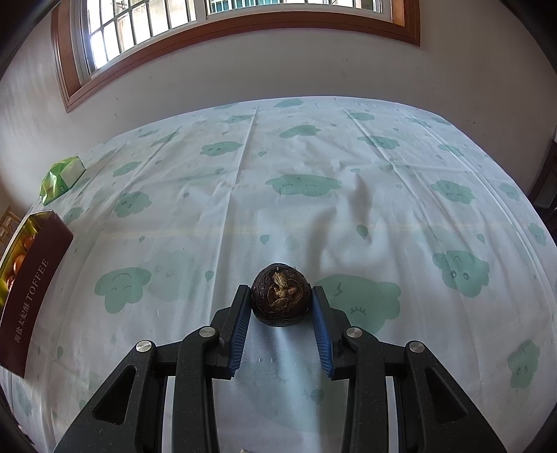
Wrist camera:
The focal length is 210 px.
<question>Camera distance of the spot at pixel (135,187)?</question>
<answer>Approximately 24.1 cm.</answer>
<question>If I'm looking through this camera, how far away is the spot at pixel (336,68)?</question>
<answer>It's about 53.5 cm away.</answer>
<question>Is the spot at pixel (150,276) nearer to the point the photo was taken from than the spot at pixel (437,92)?</question>
<answer>Yep.</answer>
<question>Guess how far the spot at pixel (359,349) is from the lens.</question>
<answer>Estimated at 6.6 cm.</answer>
<question>Give me the direct distance from the spot at pixel (150,276) to the spot at pixel (336,68).</question>
<answer>76.8 cm</answer>
